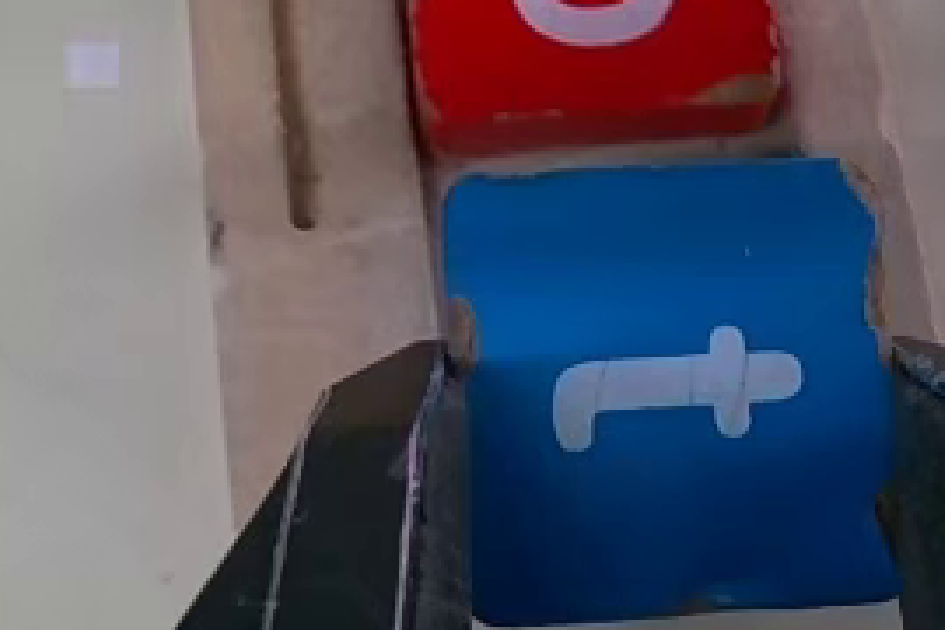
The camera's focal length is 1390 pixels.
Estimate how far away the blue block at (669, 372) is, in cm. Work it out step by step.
True size ≈ 3.2 cm
Opposite edges: (655, 168), (687, 608)
Apparent size = √((687 − 655)² + (608 − 168)²) = 441 px
Depth = focal length × true size / apparent size = 1390 × 3.2 / 441 = 10.1 cm
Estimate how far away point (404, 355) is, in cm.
9.7
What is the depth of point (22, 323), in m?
0.121
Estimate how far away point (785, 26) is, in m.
0.122
